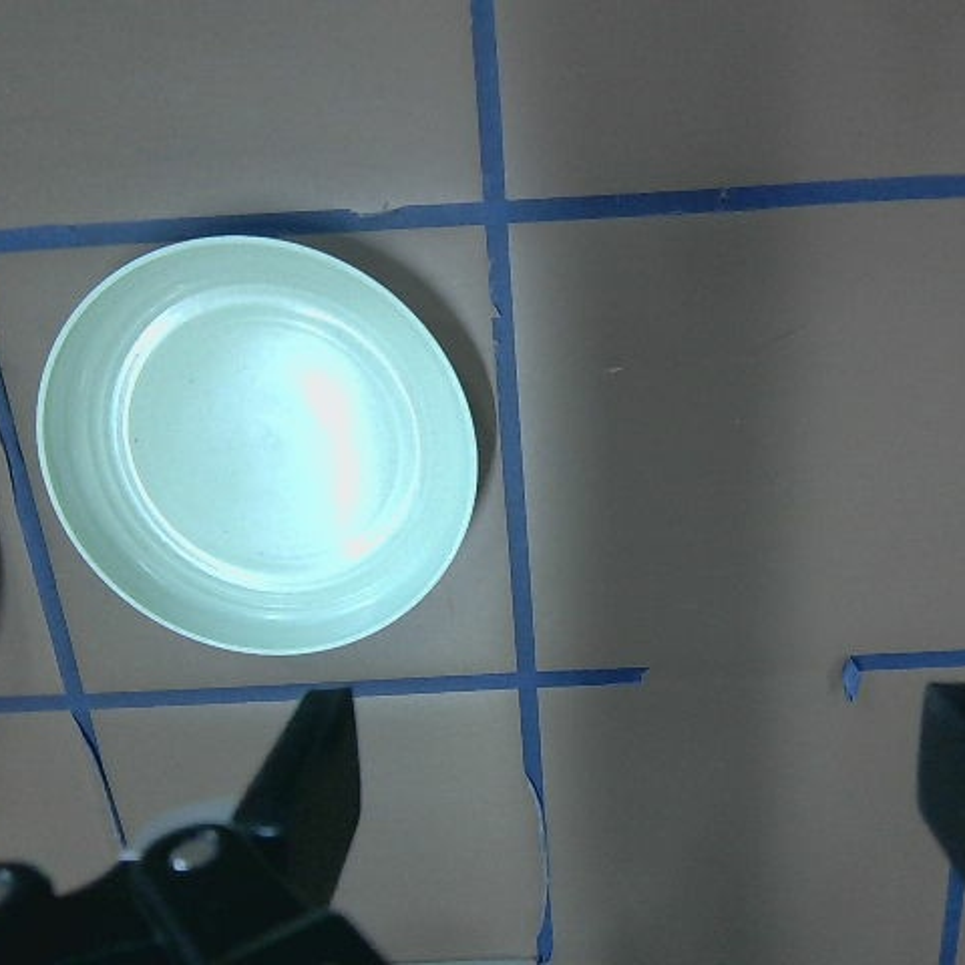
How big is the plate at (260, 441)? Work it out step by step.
Physical span ≈ 19.6 cm
Edges: (55, 344), (458, 546)
Span in the image = sqrt((458 - 55)^2 + (546 - 344)^2) = 451 px
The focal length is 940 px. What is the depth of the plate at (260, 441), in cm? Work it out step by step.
Distance from the camera = focal length * physical span / span in the image = 940 * 19.6 / 451 = 40.9 cm
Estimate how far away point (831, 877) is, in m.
0.535
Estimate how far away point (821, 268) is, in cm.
42.0
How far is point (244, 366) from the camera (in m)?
0.429
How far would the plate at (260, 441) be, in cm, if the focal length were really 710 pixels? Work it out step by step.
Distance from the camera = focal length * physical span / span in the image = 710 * 19.6 / 451 = 30.9 cm
